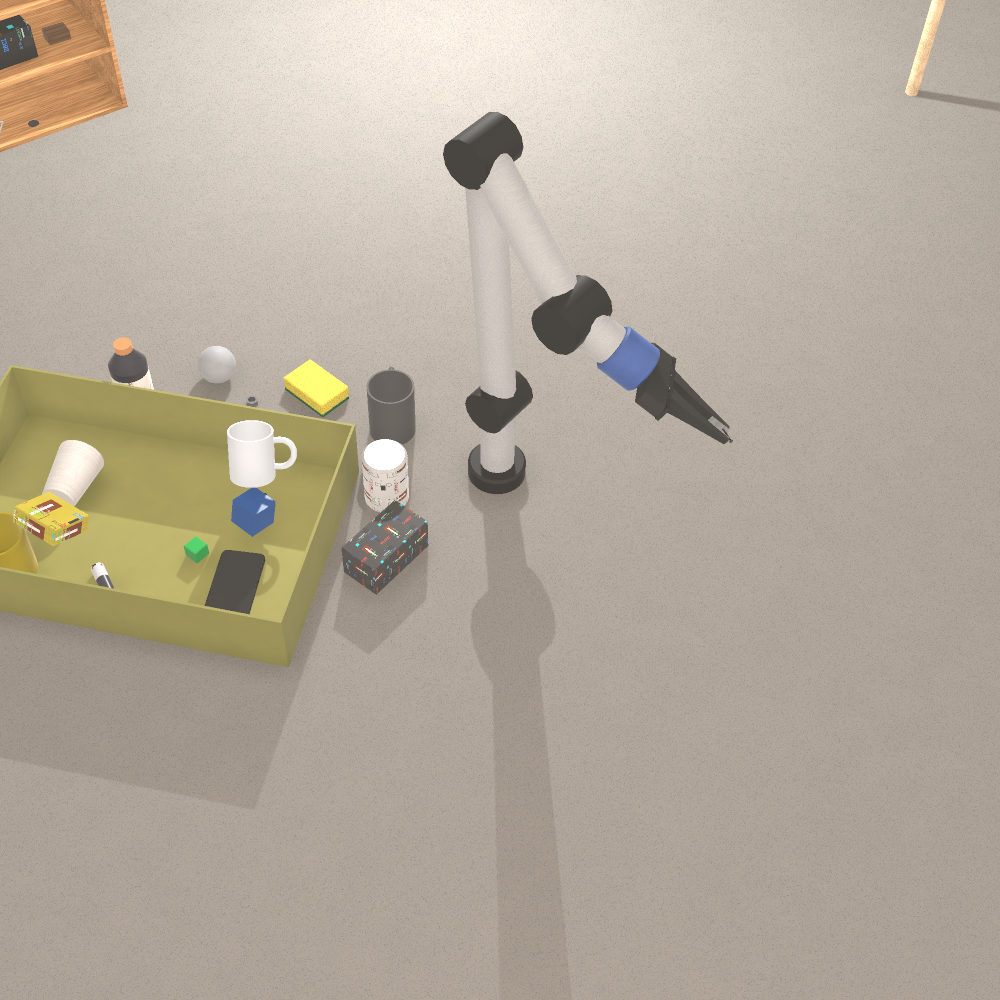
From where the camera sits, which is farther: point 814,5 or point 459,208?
point 814,5

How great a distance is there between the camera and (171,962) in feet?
5.93

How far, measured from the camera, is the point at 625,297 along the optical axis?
8.652ft

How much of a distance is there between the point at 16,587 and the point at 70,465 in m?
0.25

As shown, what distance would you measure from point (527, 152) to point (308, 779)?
1510 millimetres

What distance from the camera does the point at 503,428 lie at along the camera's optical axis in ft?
7.29

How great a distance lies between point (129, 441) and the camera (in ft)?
7.78

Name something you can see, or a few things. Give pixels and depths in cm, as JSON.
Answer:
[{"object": "phone", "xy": [236, 581], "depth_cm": 218.1}, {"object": "cup", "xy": [73, 470], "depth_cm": 224.0}]

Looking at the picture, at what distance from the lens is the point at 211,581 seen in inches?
86.22

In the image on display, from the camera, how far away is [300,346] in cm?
253.2

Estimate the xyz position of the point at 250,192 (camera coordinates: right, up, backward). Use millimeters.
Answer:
(-509, 627, -2808)

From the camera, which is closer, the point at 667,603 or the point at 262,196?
the point at 667,603

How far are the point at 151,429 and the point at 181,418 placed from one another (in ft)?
0.24

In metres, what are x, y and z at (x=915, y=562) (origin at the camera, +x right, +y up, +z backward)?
(0.680, -0.102, -2.252)

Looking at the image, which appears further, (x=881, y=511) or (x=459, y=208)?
(x=459, y=208)

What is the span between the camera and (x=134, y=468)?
2334 mm

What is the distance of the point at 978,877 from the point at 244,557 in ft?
3.93

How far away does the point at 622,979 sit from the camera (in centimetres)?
180.7
